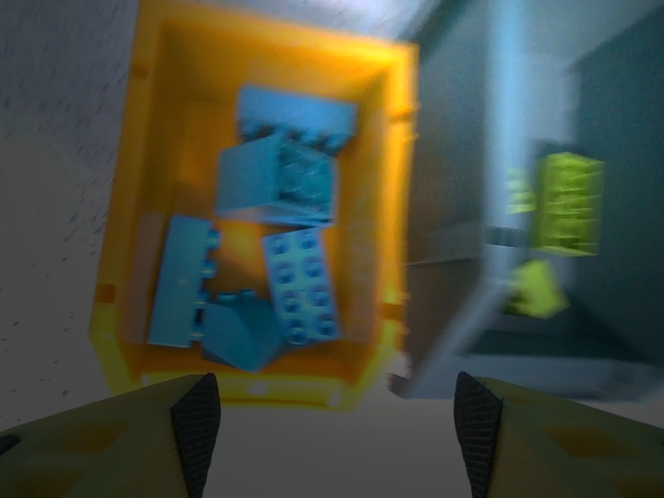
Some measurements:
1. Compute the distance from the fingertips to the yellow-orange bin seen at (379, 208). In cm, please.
approx. 10.6 centimetres
